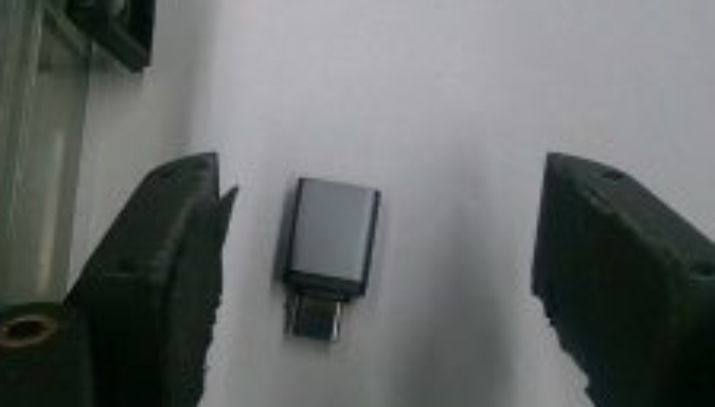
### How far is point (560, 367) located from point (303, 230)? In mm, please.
roughly 51 millimetres

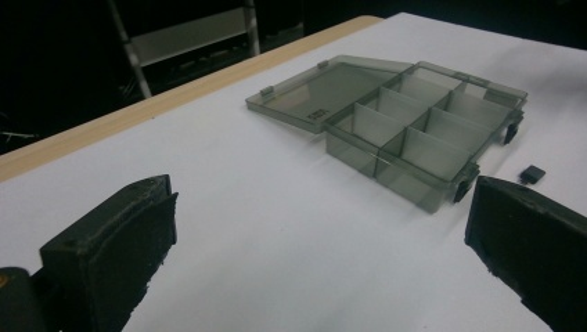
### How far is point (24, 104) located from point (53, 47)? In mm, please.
roughly 264 millimetres

